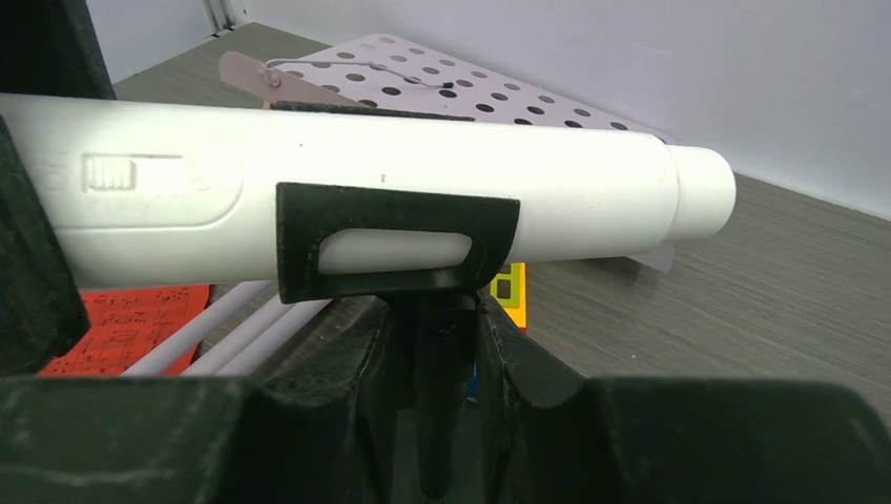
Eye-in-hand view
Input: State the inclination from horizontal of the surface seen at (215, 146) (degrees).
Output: 20°.
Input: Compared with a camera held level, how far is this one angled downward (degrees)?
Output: 48°.
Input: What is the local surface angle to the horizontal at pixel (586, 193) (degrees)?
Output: 50°.
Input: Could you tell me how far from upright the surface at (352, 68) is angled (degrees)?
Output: 79°.
